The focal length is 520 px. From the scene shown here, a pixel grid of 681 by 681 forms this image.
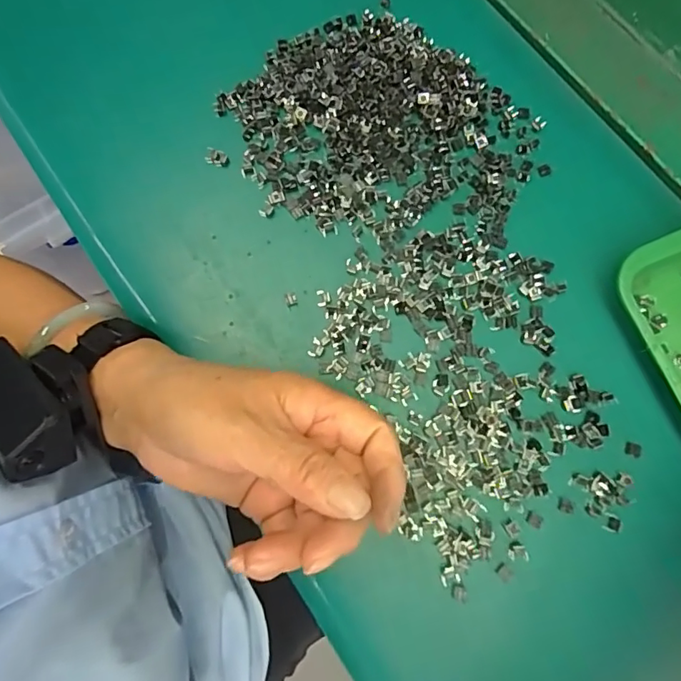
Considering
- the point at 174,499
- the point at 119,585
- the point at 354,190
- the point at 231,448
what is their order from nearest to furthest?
the point at 231,448, the point at 119,585, the point at 354,190, the point at 174,499

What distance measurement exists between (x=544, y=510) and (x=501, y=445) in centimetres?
3.7

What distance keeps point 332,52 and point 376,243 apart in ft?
0.411

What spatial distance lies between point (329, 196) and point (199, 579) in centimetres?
27.9

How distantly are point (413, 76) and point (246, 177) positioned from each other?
121 mm

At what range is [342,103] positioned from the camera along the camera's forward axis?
29.5 cm

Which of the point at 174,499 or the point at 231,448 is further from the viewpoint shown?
the point at 174,499

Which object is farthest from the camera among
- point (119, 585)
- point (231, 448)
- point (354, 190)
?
point (354, 190)

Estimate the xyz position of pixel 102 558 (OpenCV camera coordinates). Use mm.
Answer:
(-115, 102, 266)

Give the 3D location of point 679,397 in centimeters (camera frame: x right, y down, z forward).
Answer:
(17.1, 2.6, 27.6)

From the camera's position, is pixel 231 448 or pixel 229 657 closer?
pixel 231 448

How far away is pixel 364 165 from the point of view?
29.6 centimetres

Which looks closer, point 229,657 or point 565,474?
point 565,474

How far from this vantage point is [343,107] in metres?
0.296

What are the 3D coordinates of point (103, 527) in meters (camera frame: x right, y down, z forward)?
(-0.118, 0.090, 0.272)

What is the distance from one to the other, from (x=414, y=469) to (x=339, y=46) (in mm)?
254

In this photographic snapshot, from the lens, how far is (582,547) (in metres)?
0.283

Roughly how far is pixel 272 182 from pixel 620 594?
276mm

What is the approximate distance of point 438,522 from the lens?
280 millimetres

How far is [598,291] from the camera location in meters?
0.293

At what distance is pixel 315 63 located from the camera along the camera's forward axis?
0.295 m

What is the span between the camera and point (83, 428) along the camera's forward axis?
0.253 metres

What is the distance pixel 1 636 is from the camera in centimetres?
20.4
